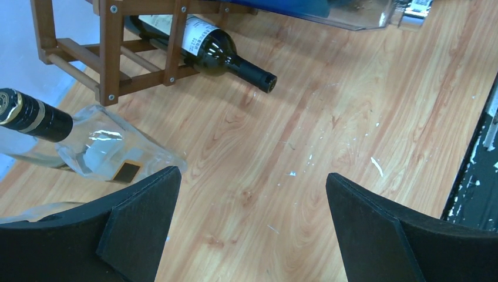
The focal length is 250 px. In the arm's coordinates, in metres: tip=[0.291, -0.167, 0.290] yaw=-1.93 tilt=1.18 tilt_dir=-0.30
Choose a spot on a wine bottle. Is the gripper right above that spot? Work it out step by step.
Wine bottle: at (104, 149)
Spot straight below the gripper: (279, 205)
Error right in the picture ≈ -0.165 m
Error up in the picture ≈ 0.042 m
Picture right, in the arm's axes = (cos(yaw), sin(yaw)) = (cos(-1.93), sin(-1.93)) = (-0.352, -0.936)
Picture up, in the arm's axes = (-sin(yaw), cos(yaw)) = (0.936, -0.352)
Move = error right × picture right + error up × picture up = -0.165 × (-0.352, -0.936) + 0.042 × (0.936, -0.352) = (0.097, 0.140) m
Goal = tip + move = (0.291, -0.167) + (0.097, 0.140) = (0.388, -0.027) m
Distance to move = √(0.097² + 0.140²) = 0.170 m
Lined up (within 0.02 m)? 0.170 ≥ 0.02, so no
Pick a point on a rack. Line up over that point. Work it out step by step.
Rack: at (59, 51)
Spot straight below the gripper: (279, 205)
Error right in the picture ≈ -0.282 m
Error up in the picture ≈ 0.188 m
Picture right, in the arm's axes = (cos(yaw), sin(yaw)) = (cos(-1.93), sin(-1.93)) = (-0.352, -0.936)
Picture up, in the arm's axes = (-sin(yaw), cos(yaw)) = (0.936, -0.352)
Move = error right × picture right + error up × picture up = -0.282 × (-0.352, -0.936) + 0.188 × (0.936, -0.352) = (0.275, 0.198) m
Goal = tip + move = (0.291, -0.167) + (0.275, 0.198) = (0.566, 0.031) m
Distance to move = √(0.275² + 0.198²) = 0.339 m
Lined up before moving (within 0.02 m)? 0.339 ≥ 0.02, so no
